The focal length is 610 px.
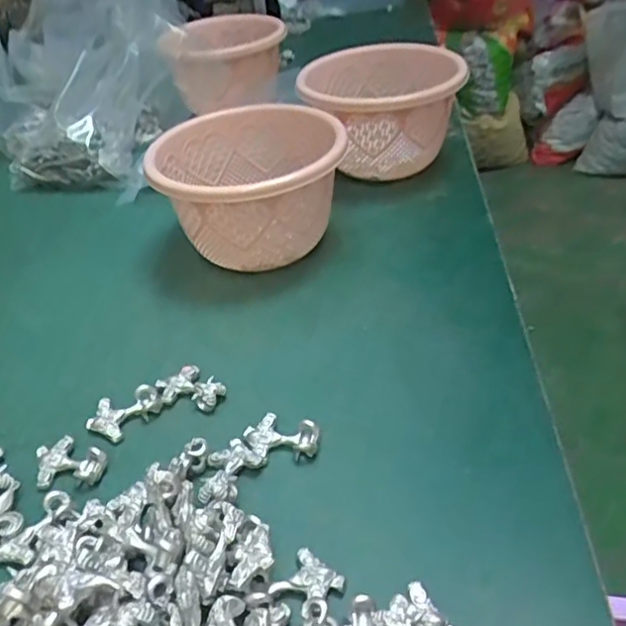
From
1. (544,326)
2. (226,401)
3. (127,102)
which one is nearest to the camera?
(226,401)

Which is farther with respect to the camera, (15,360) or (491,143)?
(491,143)

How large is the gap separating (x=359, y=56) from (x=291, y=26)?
39.8 centimetres

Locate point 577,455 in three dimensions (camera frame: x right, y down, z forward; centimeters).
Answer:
(50.3, 27.0, 115.1)

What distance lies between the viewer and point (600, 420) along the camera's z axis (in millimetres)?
1223

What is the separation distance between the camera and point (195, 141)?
18.98 inches

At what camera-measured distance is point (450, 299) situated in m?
0.431

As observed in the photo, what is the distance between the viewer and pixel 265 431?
336mm

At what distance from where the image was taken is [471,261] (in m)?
0.457

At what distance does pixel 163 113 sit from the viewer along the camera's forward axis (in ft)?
2.270

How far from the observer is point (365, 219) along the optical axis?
1.723 ft

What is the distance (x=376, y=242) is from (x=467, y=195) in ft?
0.314

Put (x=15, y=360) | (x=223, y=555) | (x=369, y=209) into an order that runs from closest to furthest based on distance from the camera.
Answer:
(x=223, y=555) → (x=15, y=360) → (x=369, y=209)

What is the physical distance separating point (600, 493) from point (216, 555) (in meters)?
1.025

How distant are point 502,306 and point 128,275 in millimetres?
285

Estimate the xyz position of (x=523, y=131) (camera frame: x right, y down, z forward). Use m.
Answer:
(0.936, -0.808, 2.695)

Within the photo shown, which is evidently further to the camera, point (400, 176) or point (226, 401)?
point (400, 176)

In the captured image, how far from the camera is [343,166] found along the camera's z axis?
1.852 ft

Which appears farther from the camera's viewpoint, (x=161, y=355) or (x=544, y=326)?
(x=544, y=326)

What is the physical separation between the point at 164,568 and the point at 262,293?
21.4 cm

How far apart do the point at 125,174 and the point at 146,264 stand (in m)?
0.145

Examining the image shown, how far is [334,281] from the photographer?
0.450 metres

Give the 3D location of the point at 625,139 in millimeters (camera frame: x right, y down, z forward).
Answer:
(1275, -709, 2473)
